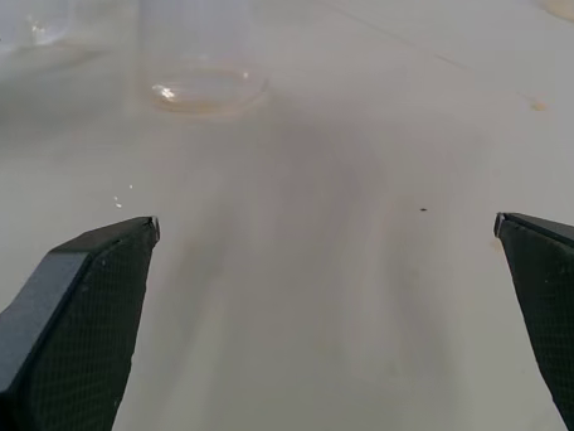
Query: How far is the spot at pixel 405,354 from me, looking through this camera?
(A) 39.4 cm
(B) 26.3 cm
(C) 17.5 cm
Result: (C)
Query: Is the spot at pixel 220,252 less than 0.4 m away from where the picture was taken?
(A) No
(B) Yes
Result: (B)
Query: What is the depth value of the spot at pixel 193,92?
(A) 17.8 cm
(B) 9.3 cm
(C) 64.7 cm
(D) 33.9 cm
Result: (D)
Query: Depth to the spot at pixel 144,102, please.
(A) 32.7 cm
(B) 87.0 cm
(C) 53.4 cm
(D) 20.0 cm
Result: (A)
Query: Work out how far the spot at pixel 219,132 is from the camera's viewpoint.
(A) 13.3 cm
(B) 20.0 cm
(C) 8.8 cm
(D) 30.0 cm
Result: (D)
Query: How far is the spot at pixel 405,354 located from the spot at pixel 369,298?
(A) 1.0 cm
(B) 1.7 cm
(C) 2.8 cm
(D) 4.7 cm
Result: (C)
